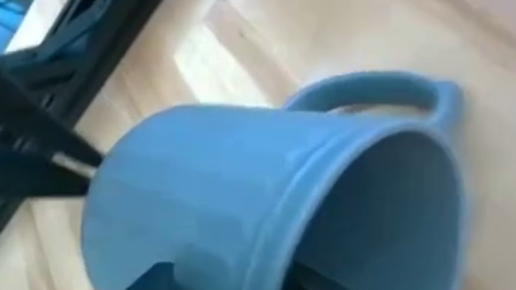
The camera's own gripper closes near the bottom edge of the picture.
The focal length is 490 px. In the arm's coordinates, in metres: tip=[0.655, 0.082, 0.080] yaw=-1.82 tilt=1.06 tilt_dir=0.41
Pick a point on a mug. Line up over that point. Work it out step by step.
Mug: pixel (242, 191)
Spot straight below the gripper: (241, 282)
Offset right in the image ≈ 0.008 m
Offset up in the image ≈ 0.017 m
Image right, in the arm's axes = (cos(yaw), sin(yaw)) = (cos(-1.82), sin(-1.82)) = (-0.247, -0.969)
Image up, in the arm's axes = (-sin(yaw), cos(yaw)) = (0.969, -0.247)
Move = offset right * image right + offset up * image up = 0.008 * (-0.247, -0.969) + 0.017 * (0.969, -0.247) = (0.014, -0.012) m
Goal = tip + move = (0.655, 0.082) + (0.014, -0.012) = (0.669, 0.070) m
Length of the move = sqrt(0.014^2 + (-0.012)^2) = 0.018 m
Lined up before moving (within 0.02 m)? 0.018 < 0.02, so yes
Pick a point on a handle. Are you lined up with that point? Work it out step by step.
Handle: pixel (363, 87)
Spot straight below the gripper: (241, 282)
Offset right in the image ≈ 0.004 m
Offset up in the image ≈ 0.081 m
Image right, in the arm's axes = (cos(yaw), sin(yaw)) = (cos(-1.82), sin(-1.82)) = (-0.247, -0.969)
Image up, in the arm's axes = (-sin(yaw), cos(yaw)) = (0.969, -0.247)
Move = offset right * image right + offset up * image up = 0.004 * (-0.247, -0.969) + 0.081 * (0.969, -0.247) = (0.078, -0.024) m
Goal = tip + move = (0.655, 0.082) + (0.078, -0.024) = (0.733, 0.058) m
Length of the move = sqrt(0.078^2 + (-0.024)^2) = 0.082 m
Lined up (within 0.02 m)? 0.082 >= 0.02, so no
